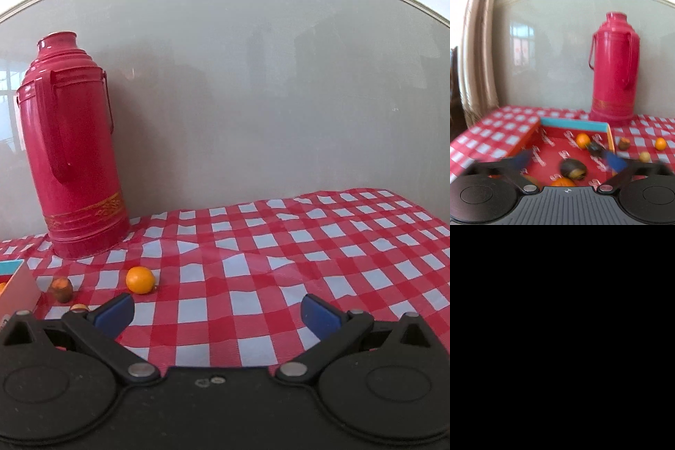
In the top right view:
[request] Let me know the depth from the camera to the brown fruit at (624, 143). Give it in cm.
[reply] 26.9cm.
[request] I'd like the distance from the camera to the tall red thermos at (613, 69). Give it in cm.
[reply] 31.8cm.
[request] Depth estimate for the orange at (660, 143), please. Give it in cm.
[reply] 24.8cm.
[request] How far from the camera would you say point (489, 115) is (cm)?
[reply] 47.8cm.
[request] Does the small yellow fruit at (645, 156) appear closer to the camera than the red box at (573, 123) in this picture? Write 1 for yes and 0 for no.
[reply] 1
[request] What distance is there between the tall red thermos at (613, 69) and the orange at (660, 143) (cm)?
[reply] 23.4cm.
